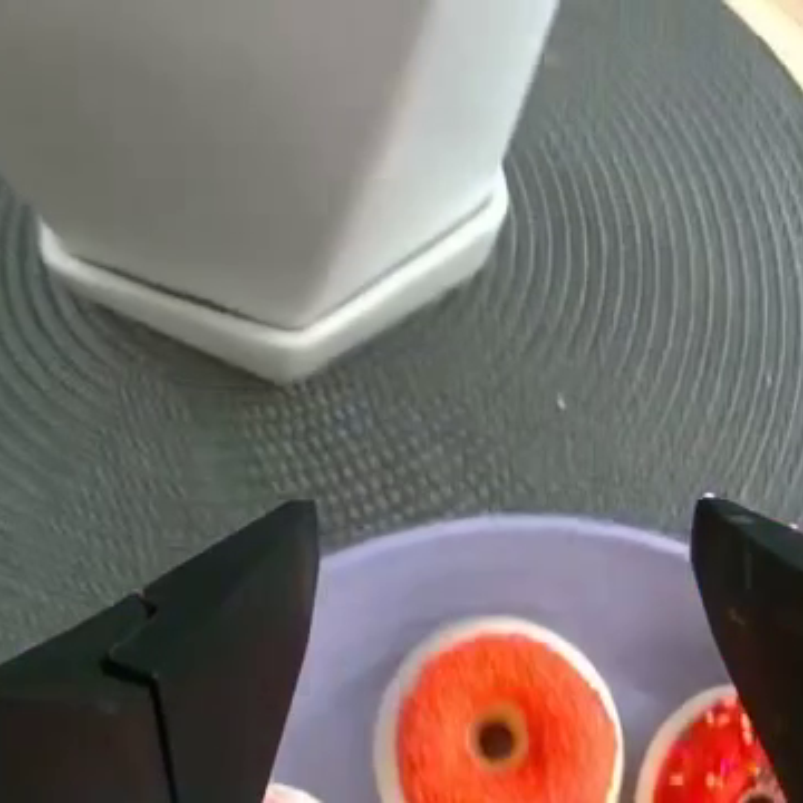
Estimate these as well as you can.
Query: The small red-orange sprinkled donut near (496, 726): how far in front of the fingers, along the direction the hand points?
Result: 15 mm
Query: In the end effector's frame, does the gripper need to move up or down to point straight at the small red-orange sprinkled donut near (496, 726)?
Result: down
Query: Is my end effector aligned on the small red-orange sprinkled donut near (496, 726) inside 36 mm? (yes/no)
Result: no
